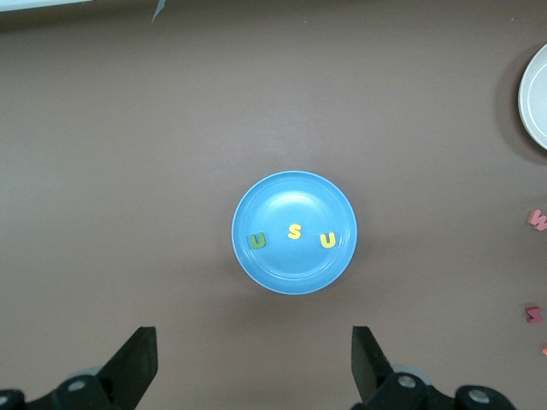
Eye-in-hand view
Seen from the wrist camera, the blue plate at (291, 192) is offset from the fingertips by 3 centimeters right.
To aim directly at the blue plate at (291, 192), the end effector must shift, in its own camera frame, up.
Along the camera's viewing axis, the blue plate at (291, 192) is 54 centimeters out.
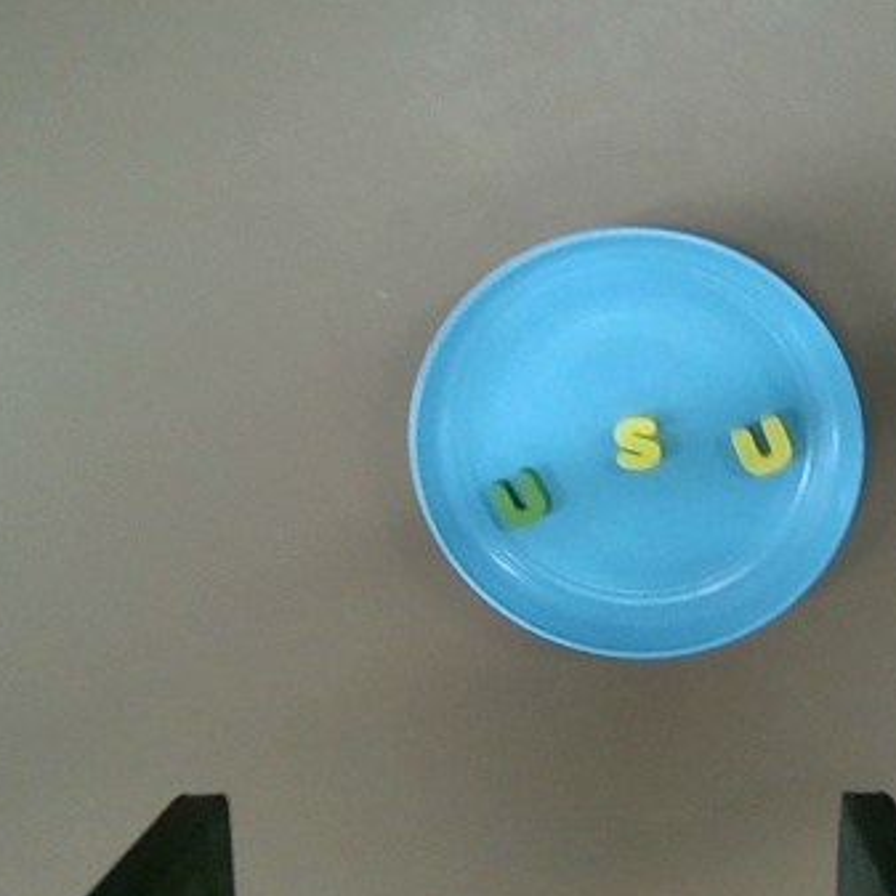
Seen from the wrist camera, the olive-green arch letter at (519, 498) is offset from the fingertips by 3 centimeters left.
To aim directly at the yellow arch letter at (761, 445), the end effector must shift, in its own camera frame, up.
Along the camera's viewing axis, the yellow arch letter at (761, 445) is 46 centimeters out.
